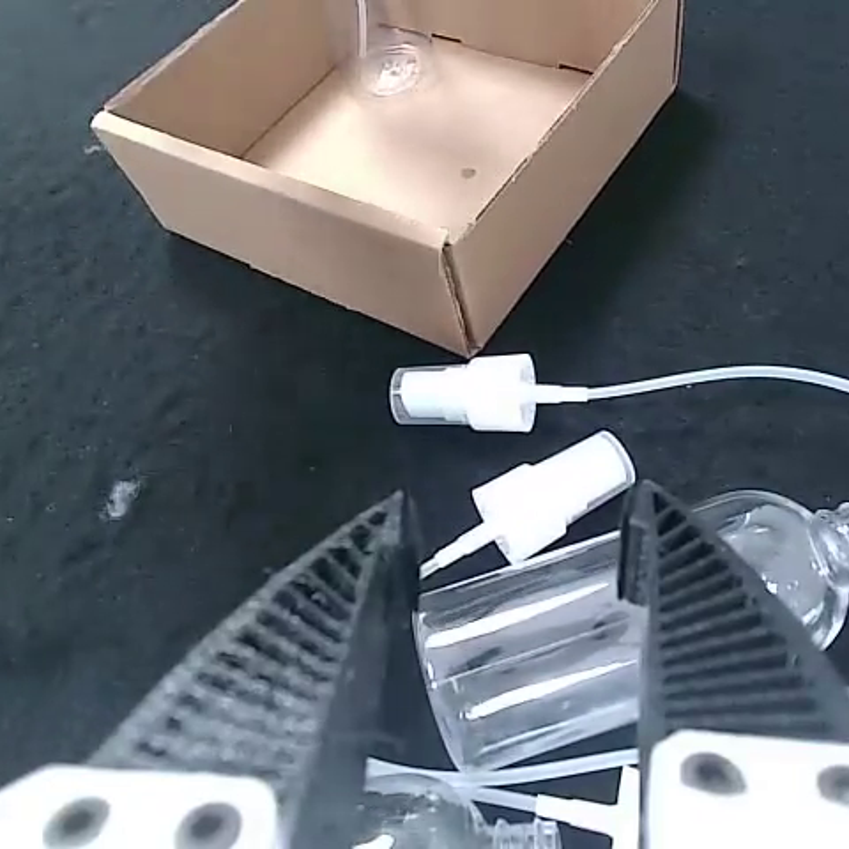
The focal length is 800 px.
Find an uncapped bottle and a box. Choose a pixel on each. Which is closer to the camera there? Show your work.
Uncapped bottle: pixel (814, 549), depth ≈ 18.7 cm
Box: pixel (275, 204), depth ≈ 25.0 cm
Compare the depths: 18.7 < 25.0
Answer: uncapped bottle
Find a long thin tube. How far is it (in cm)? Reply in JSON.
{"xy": [757, 374], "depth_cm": 24.0}
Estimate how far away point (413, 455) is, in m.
0.246
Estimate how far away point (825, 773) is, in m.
0.079
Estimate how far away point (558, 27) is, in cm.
31.6
